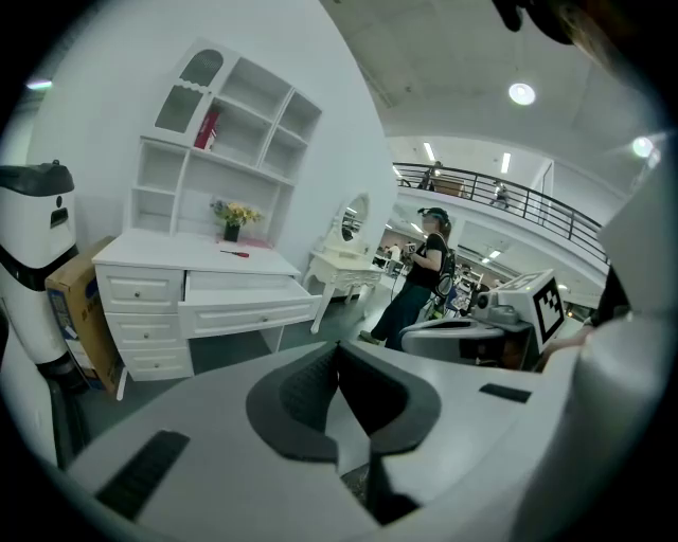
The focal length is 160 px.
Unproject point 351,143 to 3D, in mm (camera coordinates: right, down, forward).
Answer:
(152, -1359, 1506)

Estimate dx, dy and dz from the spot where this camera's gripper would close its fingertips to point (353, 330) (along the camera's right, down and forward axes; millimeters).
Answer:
(197, 780, 1862)

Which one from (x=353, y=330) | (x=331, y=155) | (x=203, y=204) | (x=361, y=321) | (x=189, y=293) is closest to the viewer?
(x=189, y=293)

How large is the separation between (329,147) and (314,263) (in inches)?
47.39

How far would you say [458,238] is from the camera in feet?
11.283

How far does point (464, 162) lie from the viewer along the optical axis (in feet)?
10.981

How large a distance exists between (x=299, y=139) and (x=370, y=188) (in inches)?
51.85

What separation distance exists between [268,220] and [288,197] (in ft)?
1.012

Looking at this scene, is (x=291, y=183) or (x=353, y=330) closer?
(x=291, y=183)

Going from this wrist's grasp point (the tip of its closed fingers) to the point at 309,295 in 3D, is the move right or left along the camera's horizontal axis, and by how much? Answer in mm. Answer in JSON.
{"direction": "left", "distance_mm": 154}

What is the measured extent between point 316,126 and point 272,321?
1.322m

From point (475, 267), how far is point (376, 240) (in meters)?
3.550

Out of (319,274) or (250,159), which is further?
(319,274)

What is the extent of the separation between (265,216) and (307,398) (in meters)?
1.414

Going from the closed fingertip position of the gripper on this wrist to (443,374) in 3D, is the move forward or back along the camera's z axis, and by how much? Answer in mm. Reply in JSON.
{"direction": "back", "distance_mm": 54}

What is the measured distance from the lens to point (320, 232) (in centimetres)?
173.9

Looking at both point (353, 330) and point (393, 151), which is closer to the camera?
point (353, 330)

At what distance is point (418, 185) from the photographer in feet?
14.763

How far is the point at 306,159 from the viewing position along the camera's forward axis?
1.038 meters

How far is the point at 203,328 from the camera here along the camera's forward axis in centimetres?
43.7

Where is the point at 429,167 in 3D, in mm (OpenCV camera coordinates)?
(2877, -3089, 4125)

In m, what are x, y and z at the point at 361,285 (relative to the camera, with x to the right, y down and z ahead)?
(0.295, 0.229, 1.914)

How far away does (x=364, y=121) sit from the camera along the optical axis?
58.54 inches

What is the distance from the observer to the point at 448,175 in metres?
3.794

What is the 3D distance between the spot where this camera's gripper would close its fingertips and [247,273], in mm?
774

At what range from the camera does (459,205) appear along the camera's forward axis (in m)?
3.441

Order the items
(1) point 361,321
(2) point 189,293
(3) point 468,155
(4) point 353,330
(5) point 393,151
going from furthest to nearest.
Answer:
1. (5) point 393,151
2. (3) point 468,155
3. (1) point 361,321
4. (4) point 353,330
5. (2) point 189,293
